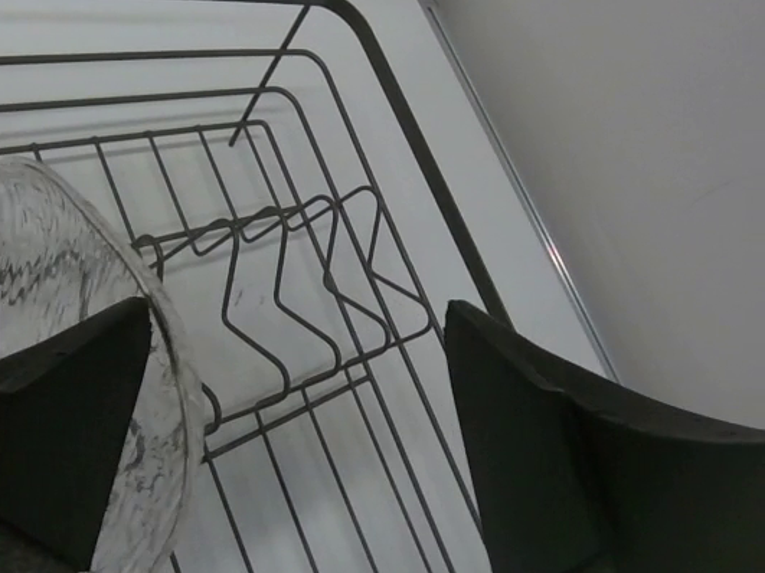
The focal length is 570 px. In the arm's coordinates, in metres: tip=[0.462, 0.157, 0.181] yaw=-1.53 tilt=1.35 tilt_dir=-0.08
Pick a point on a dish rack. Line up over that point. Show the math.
Dish rack: pixel (241, 187)
Spot straight below the gripper: (156, 404)
Gap right in the picture ≈ 0.035 m
Gap up in the picture ≈ 0.134 m
Picture right, in the arm's axes = (cos(yaw), sin(yaw)) = (cos(-1.53), sin(-1.53)) = (0.041, -0.999)
Picture up, in the arm's axes = (-sin(yaw), cos(yaw)) = (0.999, 0.041)
Move = gap right × picture right + gap up × picture up = 0.035 × (0.041, -0.999) + 0.134 × (0.999, 0.041) = (0.135, -0.029) m
Goal = tip + move = (0.462, 0.157) + (0.135, -0.029) = (0.597, 0.128) m
Length of the move = √(0.135² + (-0.029)²) = 0.138 m
Lined up before the move (within 0.02 m)? 0.138 ≥ 0.02, so no
